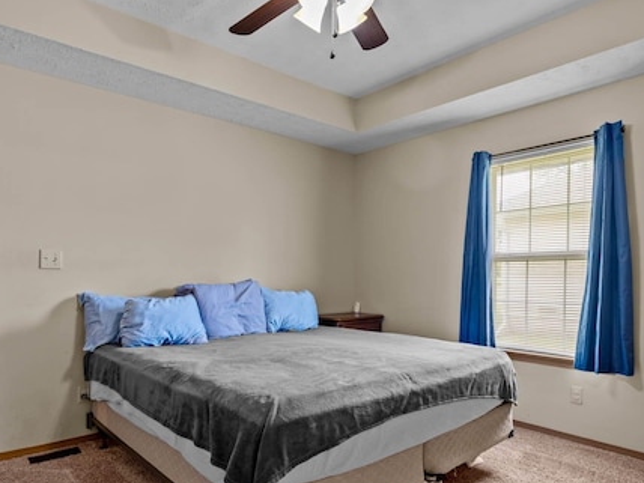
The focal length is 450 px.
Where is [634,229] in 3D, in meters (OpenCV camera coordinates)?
(1.98, -0.07, 3.03)

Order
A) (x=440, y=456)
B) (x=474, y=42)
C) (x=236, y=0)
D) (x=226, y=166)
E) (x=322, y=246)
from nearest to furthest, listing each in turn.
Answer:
(x=440, y=456), (x=236, y=0), (x=474, y=42), (x=226, y=166), (x=322, y=246)

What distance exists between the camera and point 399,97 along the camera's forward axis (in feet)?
12.4

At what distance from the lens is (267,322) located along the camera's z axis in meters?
3.50

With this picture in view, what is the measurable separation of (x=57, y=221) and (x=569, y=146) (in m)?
3.54

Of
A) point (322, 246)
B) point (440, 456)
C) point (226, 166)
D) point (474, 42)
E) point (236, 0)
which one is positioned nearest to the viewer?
point (440, 456)

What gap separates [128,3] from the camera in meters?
2.61

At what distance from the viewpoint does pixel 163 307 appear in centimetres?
279

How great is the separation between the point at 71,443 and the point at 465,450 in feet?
8.00

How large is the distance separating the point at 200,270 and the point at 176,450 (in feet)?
5.95

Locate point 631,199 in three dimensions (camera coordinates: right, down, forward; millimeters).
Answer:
(1966, -259, 3062)

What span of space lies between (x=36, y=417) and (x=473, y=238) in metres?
3.37

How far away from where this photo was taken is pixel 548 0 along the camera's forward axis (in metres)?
2.74

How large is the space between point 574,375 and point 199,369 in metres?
2.62

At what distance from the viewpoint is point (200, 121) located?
3613mm

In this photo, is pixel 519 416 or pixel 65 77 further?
pixel 519 416

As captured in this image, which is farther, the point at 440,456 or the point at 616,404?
the point at 616,404

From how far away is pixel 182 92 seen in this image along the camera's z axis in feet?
10.4

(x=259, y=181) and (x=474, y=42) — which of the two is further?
(x=259, y=181)

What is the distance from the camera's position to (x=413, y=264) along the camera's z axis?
422 centimetres

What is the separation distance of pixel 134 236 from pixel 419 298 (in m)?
2.50

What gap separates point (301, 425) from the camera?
1.55m

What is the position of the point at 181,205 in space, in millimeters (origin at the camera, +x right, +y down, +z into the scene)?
(-1107, -277, 3450)
